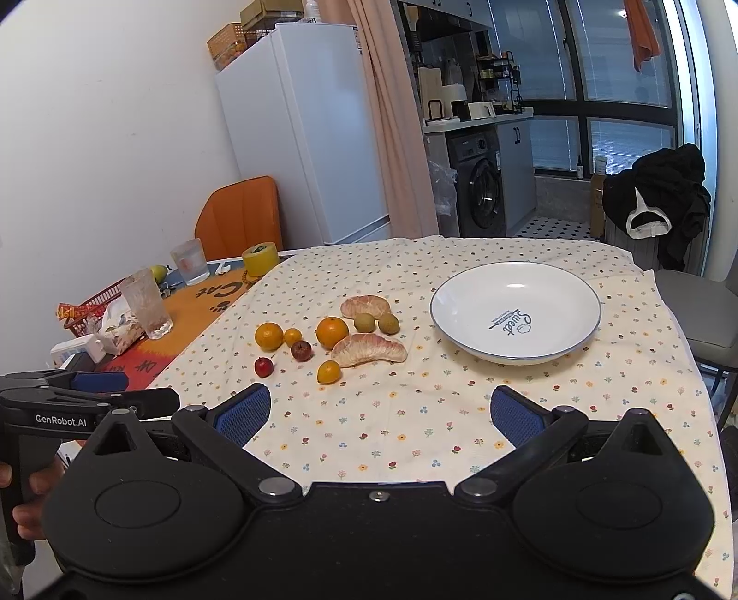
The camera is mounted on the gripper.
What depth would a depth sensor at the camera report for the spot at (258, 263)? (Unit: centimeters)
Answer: 70.8 cm
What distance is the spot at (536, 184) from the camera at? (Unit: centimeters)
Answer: 256.3 cm
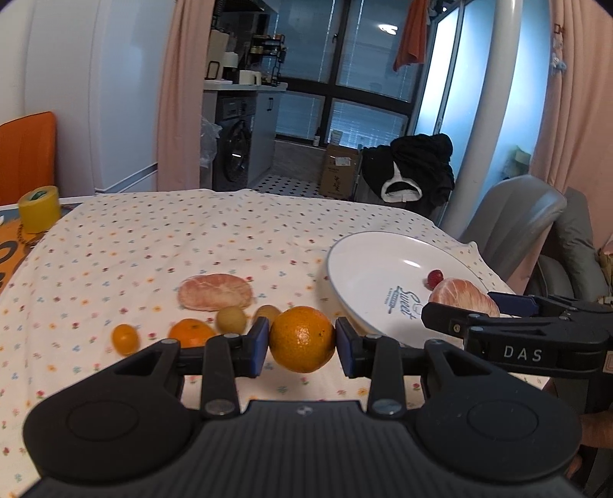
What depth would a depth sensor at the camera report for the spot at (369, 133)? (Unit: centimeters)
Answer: 256.9 cm
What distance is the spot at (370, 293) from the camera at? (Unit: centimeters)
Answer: 31.2 cm
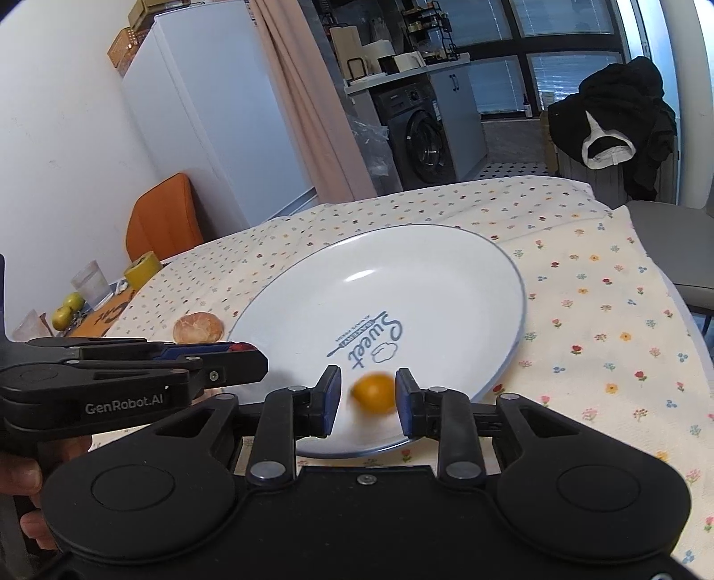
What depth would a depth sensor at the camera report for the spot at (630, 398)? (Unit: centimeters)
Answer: 12.8 cm
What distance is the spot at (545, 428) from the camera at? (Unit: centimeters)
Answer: 7.2 cm
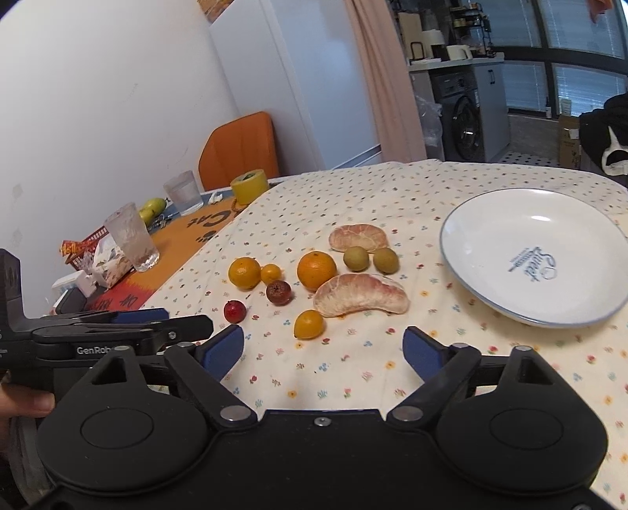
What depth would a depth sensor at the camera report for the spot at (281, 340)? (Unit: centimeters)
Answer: 26.6 cm
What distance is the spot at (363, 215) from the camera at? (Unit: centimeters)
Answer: 40.8 cm
